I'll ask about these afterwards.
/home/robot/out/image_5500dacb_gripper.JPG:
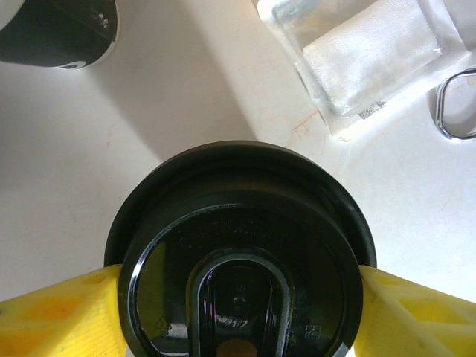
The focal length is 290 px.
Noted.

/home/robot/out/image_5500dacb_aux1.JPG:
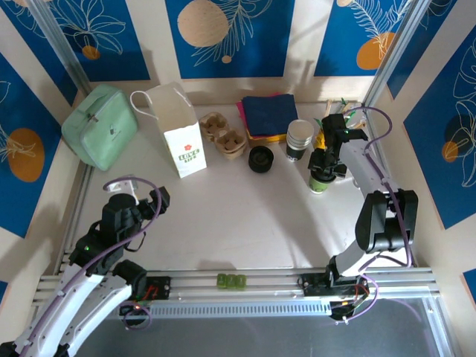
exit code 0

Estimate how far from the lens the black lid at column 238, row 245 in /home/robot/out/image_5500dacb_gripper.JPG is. 3.1in
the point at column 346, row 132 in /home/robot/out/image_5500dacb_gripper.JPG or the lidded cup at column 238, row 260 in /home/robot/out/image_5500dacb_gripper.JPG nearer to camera the lidded cup at column 238, row 260 in /home/robot/out/image_5500dacb_gripper.JPG
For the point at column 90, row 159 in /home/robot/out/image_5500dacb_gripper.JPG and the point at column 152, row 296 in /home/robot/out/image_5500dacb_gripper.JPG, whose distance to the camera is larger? the point at column 90, row 159 in /home/robot/out/image_5500dacb_gripper.JPG
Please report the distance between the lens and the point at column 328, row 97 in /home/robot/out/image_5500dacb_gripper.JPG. 7.6in
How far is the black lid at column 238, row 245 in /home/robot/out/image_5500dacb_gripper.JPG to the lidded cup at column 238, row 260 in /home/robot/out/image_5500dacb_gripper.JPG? 0.2in
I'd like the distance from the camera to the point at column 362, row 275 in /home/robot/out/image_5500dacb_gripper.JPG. 3.3in
